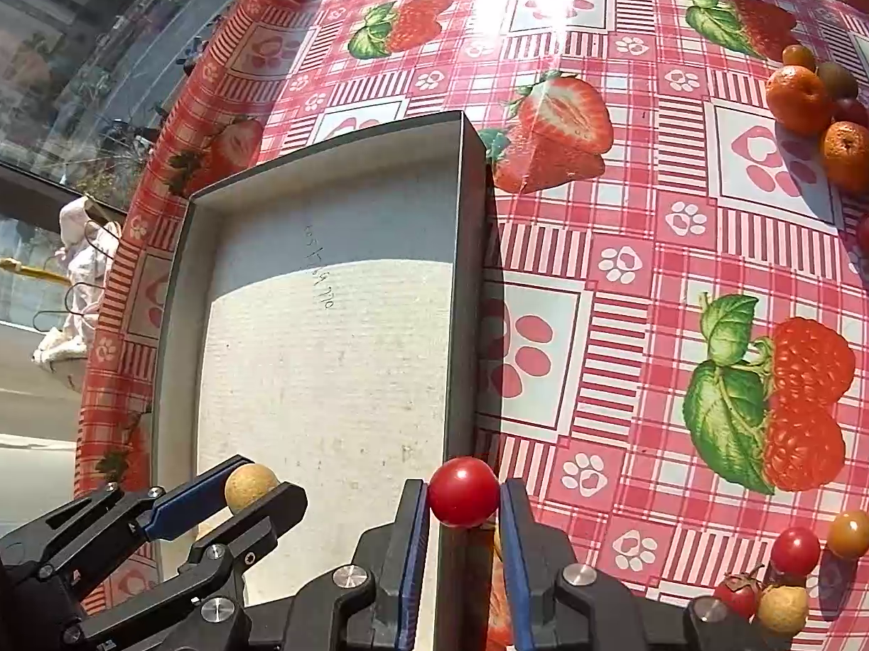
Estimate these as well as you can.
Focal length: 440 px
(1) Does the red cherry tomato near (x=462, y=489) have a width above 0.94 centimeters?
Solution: yes
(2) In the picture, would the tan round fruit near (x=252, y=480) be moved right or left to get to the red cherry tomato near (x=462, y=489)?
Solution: right
